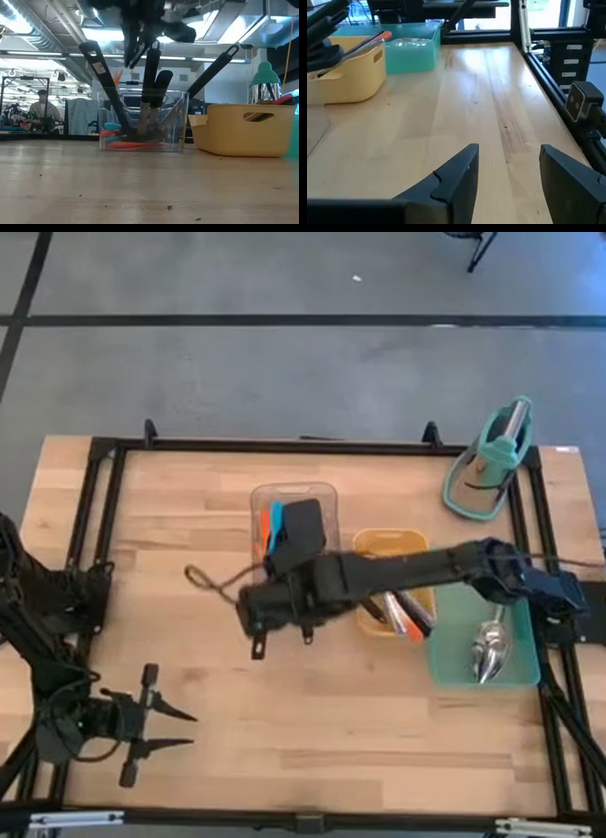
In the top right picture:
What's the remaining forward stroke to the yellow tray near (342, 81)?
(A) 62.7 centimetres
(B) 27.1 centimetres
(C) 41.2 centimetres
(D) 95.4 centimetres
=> B
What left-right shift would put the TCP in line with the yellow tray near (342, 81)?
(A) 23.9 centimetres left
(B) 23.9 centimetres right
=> A
